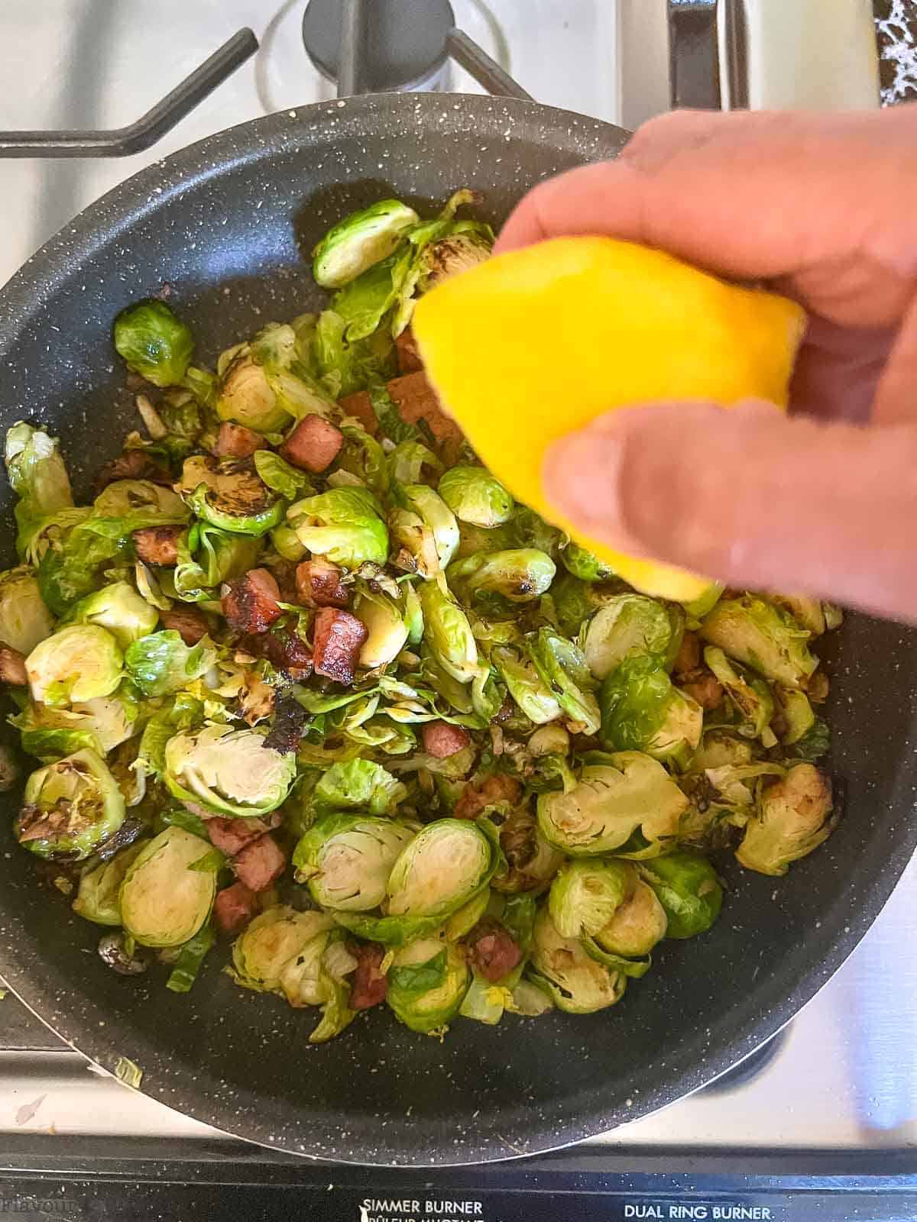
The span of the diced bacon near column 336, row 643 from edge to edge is 0.013 m.
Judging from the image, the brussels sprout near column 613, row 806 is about 0.040 m long.
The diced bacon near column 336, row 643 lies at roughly 0.370 m from the camera.
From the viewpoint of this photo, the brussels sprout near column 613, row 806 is 0.375 m away.
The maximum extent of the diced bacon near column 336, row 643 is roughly 0.020 m.
